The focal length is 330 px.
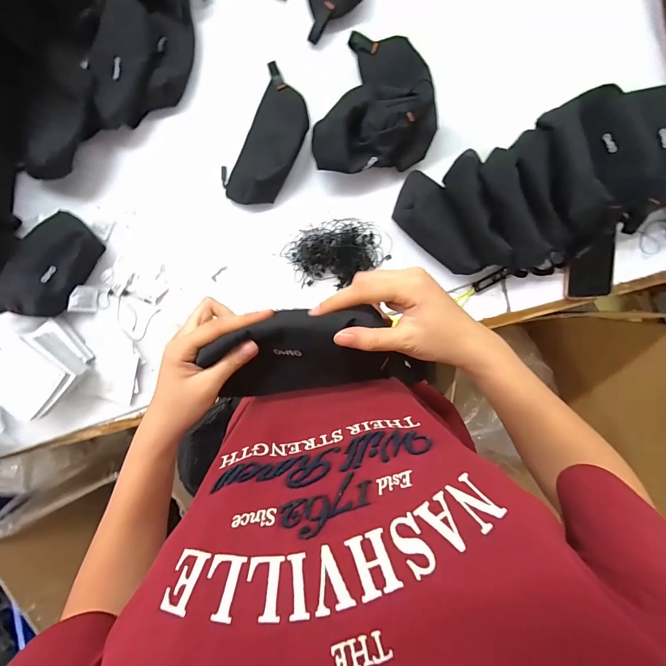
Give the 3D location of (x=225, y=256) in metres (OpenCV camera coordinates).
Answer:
(-0.179, -0.127, 0.556)

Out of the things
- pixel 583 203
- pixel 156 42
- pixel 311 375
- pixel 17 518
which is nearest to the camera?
pixel 311 375

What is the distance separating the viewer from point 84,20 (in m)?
0.513

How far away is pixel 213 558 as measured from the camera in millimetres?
181

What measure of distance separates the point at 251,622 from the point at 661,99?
768mm

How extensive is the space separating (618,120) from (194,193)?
2.133 ft

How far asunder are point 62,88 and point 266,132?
0.297m

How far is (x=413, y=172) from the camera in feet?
1.744

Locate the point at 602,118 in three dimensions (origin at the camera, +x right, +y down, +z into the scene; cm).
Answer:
(38.3, -30.4, 47.4)

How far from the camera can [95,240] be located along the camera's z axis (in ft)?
1.795

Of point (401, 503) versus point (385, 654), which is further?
point (401, 503)

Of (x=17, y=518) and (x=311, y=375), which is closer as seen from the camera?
(x=311, y=375)

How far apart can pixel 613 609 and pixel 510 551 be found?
4.8cm

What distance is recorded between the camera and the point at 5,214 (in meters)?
0.546

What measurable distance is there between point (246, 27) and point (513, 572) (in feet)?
2.474

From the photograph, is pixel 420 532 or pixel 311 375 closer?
pixel 420 532

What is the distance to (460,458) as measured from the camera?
0.214m

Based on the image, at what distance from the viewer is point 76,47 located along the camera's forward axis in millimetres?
516

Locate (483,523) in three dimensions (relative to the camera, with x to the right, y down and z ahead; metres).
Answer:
(0.080, 0.101, 0.177)

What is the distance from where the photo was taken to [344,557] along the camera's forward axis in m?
0.176

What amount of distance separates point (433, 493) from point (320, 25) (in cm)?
67.1

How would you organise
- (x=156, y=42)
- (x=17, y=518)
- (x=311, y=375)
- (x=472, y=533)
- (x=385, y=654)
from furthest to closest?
1. (x=17, y=518)
2. (x=156, y=42)
3. (x=311, y=375)
4. (x=472, y=533)
5. (x=385, y=654)

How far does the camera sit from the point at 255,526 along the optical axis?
0.193 m
